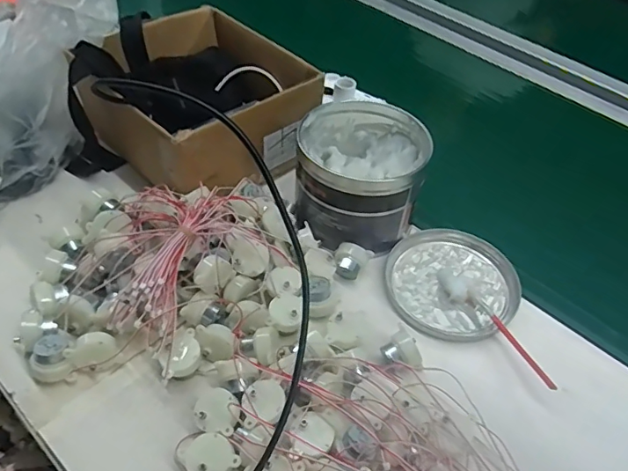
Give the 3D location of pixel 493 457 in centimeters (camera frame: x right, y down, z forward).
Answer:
(13.2, 16.3, 34.6)

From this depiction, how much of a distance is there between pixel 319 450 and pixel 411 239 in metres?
0.25

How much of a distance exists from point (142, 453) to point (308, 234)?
23.5 cm

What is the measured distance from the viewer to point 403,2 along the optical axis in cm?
91.4

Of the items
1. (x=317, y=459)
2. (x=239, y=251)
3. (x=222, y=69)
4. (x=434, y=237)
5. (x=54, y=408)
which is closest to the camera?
(x=317, y=459)

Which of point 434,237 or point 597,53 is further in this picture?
point 597,53

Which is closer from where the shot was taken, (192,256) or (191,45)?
(192,256)

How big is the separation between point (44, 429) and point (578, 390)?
0.43 m

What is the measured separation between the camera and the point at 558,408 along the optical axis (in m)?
0.39

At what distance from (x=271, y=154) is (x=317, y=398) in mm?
283

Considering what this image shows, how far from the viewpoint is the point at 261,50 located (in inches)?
23.28

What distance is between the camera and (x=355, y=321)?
1.368 feet

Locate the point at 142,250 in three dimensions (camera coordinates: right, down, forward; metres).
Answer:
(-0.146, 0.014, 0.427)

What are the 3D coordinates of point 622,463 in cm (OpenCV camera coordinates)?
(23.9, 17.7, 36.0)

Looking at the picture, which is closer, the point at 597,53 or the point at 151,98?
the point at 151,98

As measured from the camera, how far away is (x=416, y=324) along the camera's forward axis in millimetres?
445

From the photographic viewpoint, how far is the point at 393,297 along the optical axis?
0.47 m

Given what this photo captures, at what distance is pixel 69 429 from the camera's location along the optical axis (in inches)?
14.54

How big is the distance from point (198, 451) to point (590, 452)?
299 mm

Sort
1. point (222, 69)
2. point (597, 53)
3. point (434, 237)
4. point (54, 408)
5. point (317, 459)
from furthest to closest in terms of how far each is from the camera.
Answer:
point (597, 53), point (222, 69), point (434, 237), point (54, 408), point (317, 459)

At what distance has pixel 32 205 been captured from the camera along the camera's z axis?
1.724 feet

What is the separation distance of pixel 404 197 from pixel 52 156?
1.205 feet

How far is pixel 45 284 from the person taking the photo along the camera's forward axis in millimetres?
430
